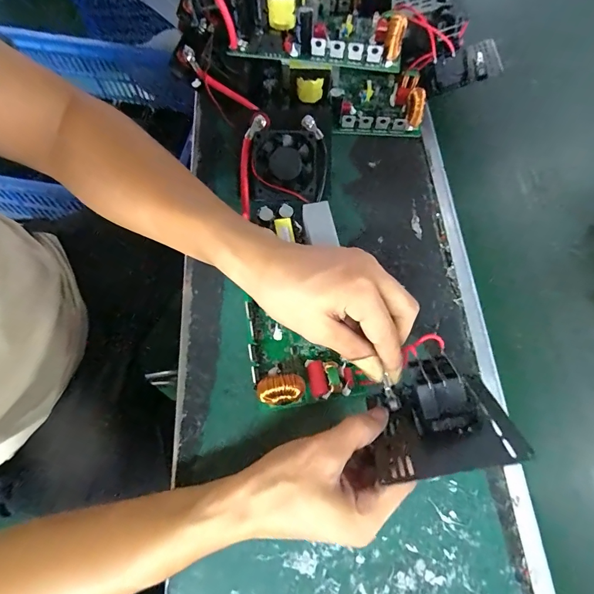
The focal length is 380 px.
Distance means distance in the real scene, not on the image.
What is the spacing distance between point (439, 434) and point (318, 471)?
8.3 centimetres

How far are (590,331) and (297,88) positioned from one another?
403mm

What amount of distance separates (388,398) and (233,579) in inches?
6.94

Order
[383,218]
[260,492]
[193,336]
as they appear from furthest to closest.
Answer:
[383,218]
[193,336]
[260,492]

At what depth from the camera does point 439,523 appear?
0.969 feet

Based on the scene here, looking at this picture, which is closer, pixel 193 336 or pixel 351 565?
pixel 351 565

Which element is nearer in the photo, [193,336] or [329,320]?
[329,320]

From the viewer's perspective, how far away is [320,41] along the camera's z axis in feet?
1.288

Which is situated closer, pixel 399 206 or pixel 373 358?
pixel 373 358

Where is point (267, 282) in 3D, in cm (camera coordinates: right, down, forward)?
(-2.0, -1.0, 26.1)

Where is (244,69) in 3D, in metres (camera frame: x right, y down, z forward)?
(-0.060, -0.259, 0.430)

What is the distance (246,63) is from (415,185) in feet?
0.776

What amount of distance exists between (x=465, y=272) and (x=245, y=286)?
0.791 ft

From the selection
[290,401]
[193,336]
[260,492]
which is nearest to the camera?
[260,492]

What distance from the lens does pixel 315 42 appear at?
395 mm

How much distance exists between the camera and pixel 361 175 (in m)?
0.428

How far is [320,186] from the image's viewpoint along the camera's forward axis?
1.251 feet

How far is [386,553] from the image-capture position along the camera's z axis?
28.7cm

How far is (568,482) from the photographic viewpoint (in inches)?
13.42

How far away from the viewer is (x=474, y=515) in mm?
299

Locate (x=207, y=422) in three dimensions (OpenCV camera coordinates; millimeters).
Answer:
(-77, 108, 324)

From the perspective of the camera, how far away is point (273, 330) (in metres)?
0.348

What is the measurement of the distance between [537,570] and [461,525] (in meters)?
0.063
